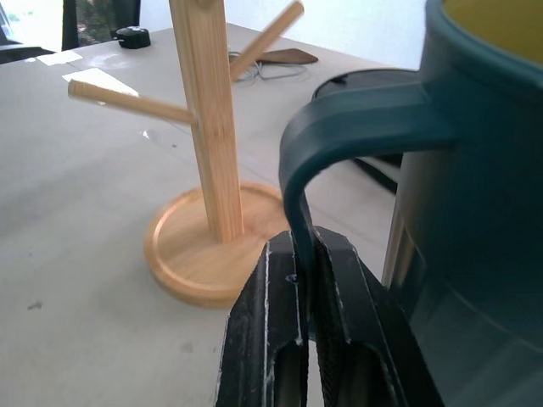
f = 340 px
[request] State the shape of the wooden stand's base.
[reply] The base of the wooden stand is round, like a flat disc.
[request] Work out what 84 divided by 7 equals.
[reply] 84 divided by 7 equals 12.
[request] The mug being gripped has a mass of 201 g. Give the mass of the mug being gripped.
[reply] 201 g
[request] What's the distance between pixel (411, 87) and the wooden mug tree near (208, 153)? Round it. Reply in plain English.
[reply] Estimated: 0.15 m.
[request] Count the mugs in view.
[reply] One mug
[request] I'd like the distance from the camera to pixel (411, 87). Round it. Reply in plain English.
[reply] That's 0.07 m.
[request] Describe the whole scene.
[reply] A black gripper is closed around the handle of a dark teal mug with a yellow inside. Behind it, a light wooden stand with pegs is on a grey table, with a few other items farther back near a pale wall.
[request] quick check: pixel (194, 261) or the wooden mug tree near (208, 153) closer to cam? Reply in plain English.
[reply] The wooden mug tree near (208, 153) is closest.
